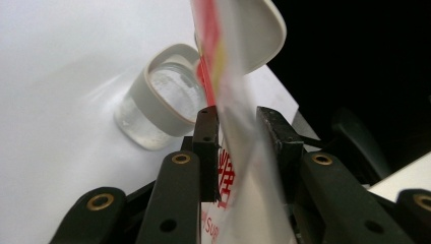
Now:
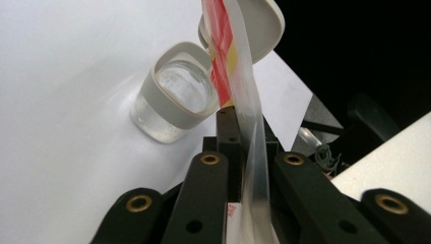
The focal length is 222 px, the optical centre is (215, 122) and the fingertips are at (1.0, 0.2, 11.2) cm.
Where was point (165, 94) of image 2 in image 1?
[156, 95]
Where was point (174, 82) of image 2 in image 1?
[164, 86]
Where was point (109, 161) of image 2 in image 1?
[87, 168]
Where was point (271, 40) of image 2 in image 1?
[270, 50]
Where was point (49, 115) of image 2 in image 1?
[19, 113]
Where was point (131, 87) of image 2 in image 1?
[117, 88]
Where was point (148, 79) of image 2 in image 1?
[140, 79]
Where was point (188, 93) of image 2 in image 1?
[178, 97]
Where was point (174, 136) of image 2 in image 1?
[162, 143]
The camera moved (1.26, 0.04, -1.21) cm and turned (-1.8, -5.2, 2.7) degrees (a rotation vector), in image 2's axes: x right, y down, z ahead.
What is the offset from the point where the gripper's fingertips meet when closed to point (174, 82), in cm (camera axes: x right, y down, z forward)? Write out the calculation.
Same point in image 1: (164, 86)
Lens distortion: small
With the camera's turn undone = (164, 86) rotated by (1.8, 5.2, -2.7) degrees = (183, 81)
Shift in x = 183 − 174 = 9 px, too small to triangulate
Depth by eye ≈ 25.7 cm
Right of the camera = (x − centre x) × depth ÷ focal length = (174 − 215) × 25.7 ÷ 222 = -4.7 cm
Down from the camera = (y − centre y) × depth ÷ focal length = (82 − 122) × 25.7 ÷ 222 = -4.6 cm
Offset = (right, down, depth) − fingertips = (-4.7, -4.6, 25.7) − (1.0, 0.2, 11.2) = (-5.7, -4.8, 14.5) cm
Between the fingers? no
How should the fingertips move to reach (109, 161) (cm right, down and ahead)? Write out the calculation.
Same point in image 1: (87, 168)
Lens distortion: small
With the camera's turn undone = (87, 168) rotated by (1.8, 5.2, -2.7) degrees = (115, 164)
Shift in x = 115 − 109 = 6 px, too small to triangulate
Depth by eye ≈ 24.6 cm
Right of the camera ≈ -11.9 cm
Down from the camera ≈ 4.4 cm
Offset = (right, down, depth) − fingertips = (-11.9, 4.4, 24.6) − (1.0, 0.2, 11.2) = (-12.9, 4.2, 13.4) cm
Between the fingers? no
